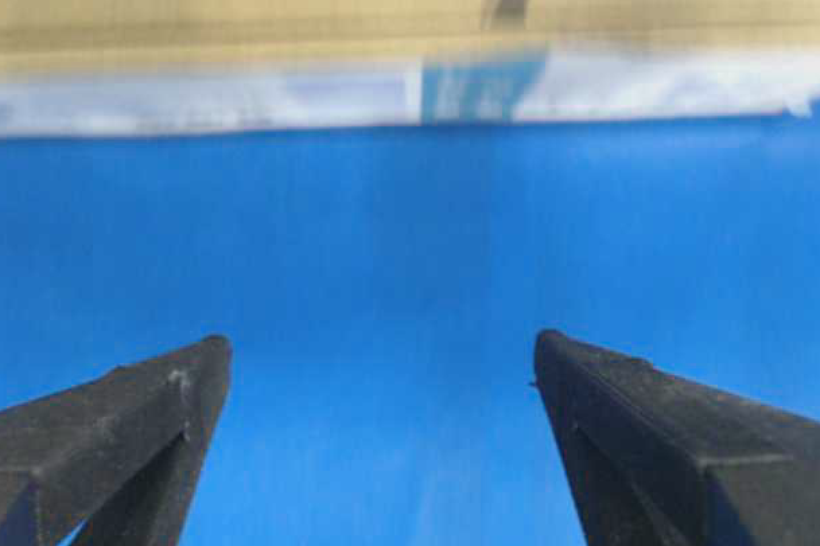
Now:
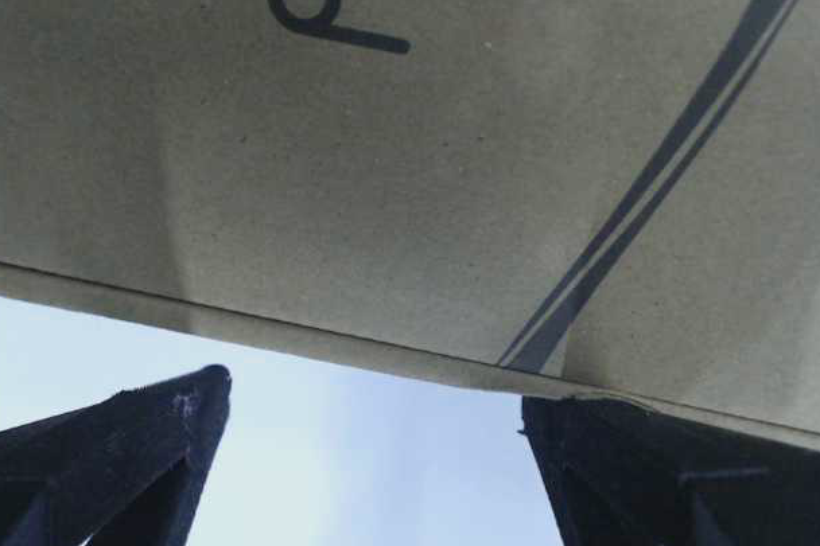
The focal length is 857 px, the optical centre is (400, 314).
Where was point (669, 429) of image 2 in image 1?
on the gripper
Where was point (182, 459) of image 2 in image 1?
on the gripper
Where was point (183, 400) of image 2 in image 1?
on the gripper
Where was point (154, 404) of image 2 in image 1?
on the gripper
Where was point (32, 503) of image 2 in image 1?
on the gripper
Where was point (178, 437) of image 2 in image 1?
on the gripper
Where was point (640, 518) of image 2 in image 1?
on the gripper
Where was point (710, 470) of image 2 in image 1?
on the gripper
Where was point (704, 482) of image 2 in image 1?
on the gripper
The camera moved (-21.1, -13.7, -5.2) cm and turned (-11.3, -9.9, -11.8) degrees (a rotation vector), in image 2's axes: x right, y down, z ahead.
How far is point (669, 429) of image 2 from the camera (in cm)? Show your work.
Match in image 1: it moves with the camera, so can't triangulate
Depth: about 11.0 cm
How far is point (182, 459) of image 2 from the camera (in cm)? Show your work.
Match in image 1: it moves with the camera, so can't triangulate
Depth: about 13.9 cm
